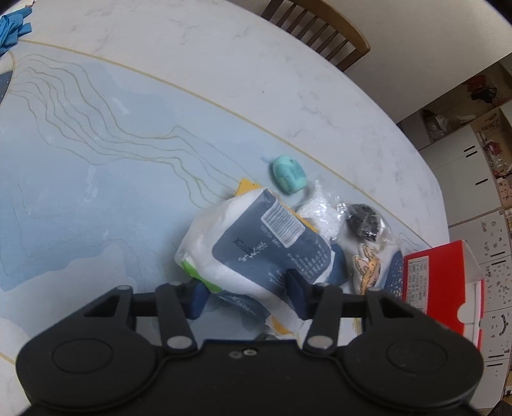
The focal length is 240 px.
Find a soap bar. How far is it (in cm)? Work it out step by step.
Pixel: (288, 173)
Endpoints: (278, 157), (298, 190)
Span in pixels = sqrt((298 - 278)^2 + (190 - 157)^2) = 39 px
Physical span: about 3.7 cm
Distance from the camera = focal length * physical span / span in pixels = 240 * 3.7 / 39 = 22.8 cm
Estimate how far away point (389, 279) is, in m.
0.293
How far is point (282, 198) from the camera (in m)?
0.232
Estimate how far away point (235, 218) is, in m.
0.135
